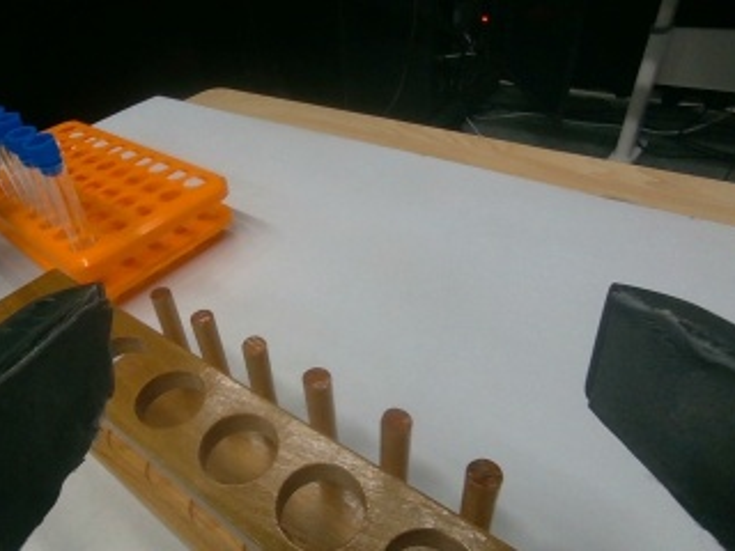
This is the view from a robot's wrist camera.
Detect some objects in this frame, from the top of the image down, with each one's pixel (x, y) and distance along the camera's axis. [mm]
- test tube with blue cap: [17, 138], 273 mm
- test tube with blue cap: [24, 141], 269 mm
- test tube with blue cap: [42, 150], 263 mm

